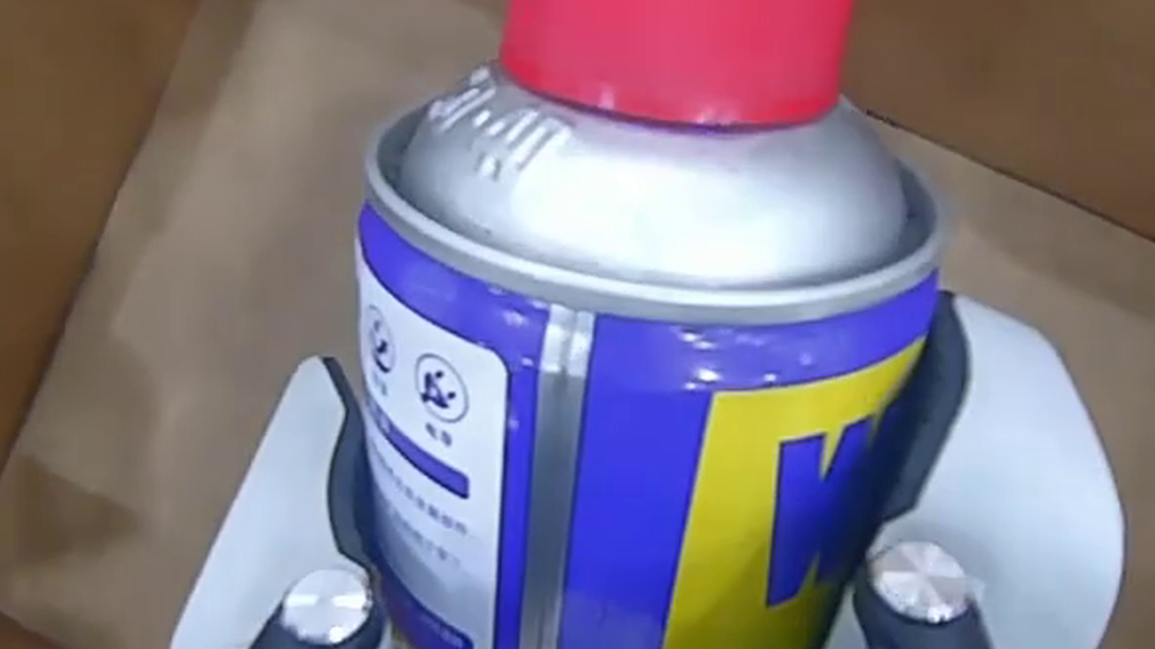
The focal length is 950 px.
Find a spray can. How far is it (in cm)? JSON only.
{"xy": [644, 271], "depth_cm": 8.3}
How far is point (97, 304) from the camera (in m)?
0.25
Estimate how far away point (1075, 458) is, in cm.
8.8
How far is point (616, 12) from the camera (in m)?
0.08
